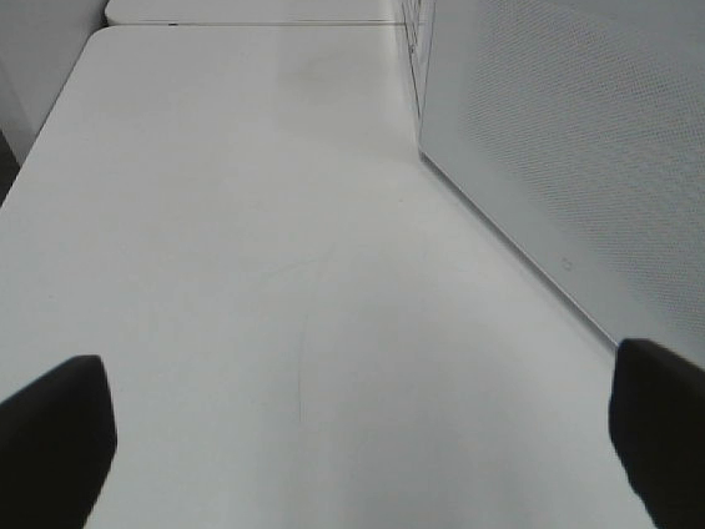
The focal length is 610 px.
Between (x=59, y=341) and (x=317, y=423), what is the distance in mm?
185

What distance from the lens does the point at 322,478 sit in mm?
363

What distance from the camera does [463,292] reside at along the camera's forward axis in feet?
1.465

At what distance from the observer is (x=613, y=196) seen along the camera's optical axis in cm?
36.0

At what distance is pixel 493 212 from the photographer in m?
0.474

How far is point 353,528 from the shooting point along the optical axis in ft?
1.137

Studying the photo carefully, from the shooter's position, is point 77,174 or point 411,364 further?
point 77,174

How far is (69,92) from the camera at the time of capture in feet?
1.958

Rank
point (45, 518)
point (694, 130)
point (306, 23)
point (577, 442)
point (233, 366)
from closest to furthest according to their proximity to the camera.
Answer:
point (45, 518)
point (694, 130)
point (577, 442)
point (233, 366)
point (306, 23)

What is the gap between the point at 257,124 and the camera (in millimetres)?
566

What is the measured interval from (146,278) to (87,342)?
0.060 metres

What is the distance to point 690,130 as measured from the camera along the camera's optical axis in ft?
0.982

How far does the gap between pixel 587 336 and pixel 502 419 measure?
9.0 cm

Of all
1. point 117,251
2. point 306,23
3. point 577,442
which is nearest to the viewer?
point 577,442

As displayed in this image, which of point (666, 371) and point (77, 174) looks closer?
point (666, 371)

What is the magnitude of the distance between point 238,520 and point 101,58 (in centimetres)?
49.6

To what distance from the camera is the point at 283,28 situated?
67.3cm

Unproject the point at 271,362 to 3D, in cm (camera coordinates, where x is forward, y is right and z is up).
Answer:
(41.0, -5.3, -6.4)

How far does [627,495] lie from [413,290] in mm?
180

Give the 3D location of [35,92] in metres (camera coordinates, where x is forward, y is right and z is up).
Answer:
(0.554, -0.286, 0.155)

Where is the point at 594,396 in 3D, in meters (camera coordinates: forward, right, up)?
(0.396, 0.152, -0.082)

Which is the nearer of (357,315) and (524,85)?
(524,85)

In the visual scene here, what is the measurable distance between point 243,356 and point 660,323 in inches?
10.18
